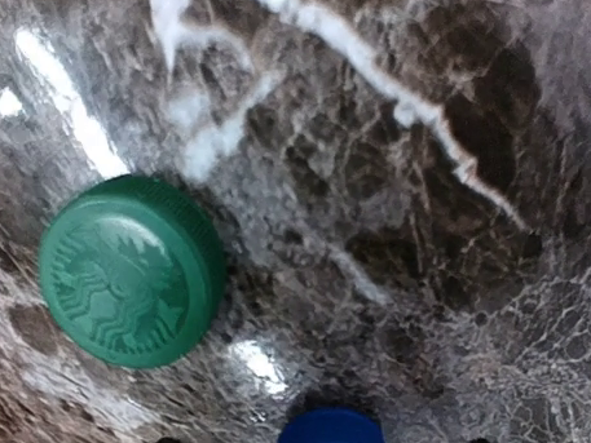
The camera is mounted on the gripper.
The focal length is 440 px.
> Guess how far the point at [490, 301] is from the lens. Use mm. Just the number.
94
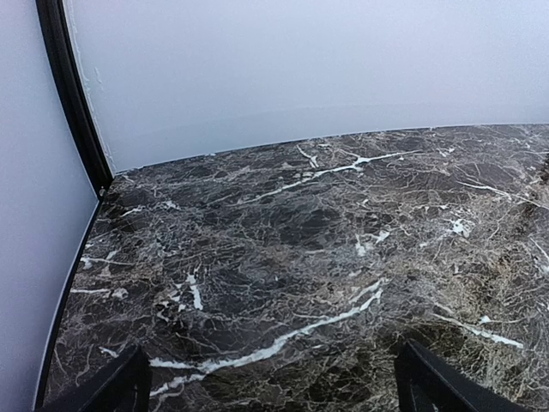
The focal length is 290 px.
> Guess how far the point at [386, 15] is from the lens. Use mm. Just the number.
372
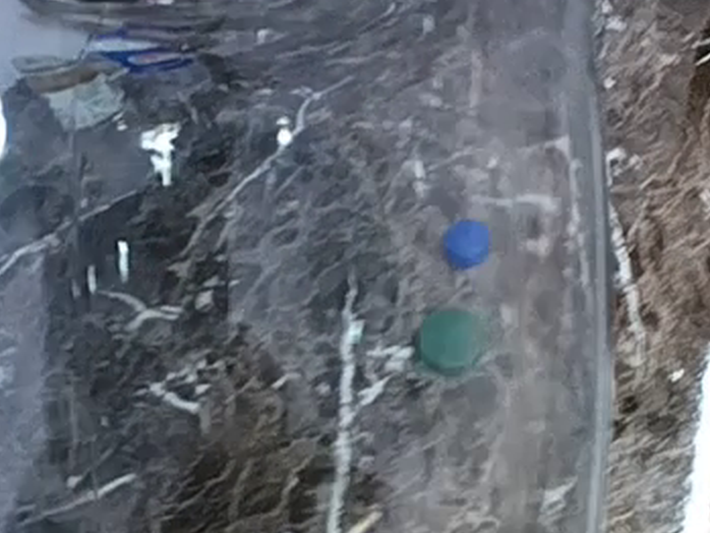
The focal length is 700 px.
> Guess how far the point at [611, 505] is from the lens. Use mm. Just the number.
328
